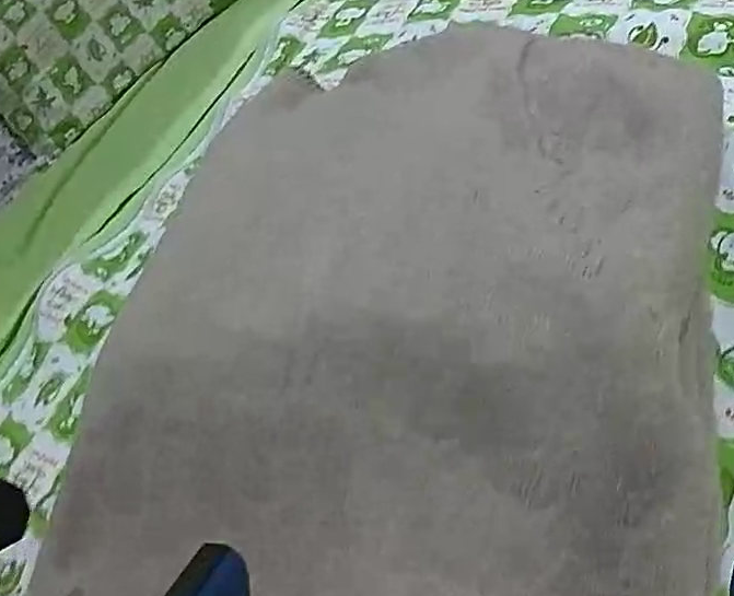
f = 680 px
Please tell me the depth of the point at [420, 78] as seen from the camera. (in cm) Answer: About 30.7 centimetres.
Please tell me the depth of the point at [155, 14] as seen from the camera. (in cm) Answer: About 64.7 centimetres.
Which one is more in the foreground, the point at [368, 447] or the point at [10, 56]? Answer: The point at [368, 447].
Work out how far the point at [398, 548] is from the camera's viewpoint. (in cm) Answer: About 16.6 centimetres.
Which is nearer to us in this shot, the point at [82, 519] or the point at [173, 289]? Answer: The point at [82, 519].
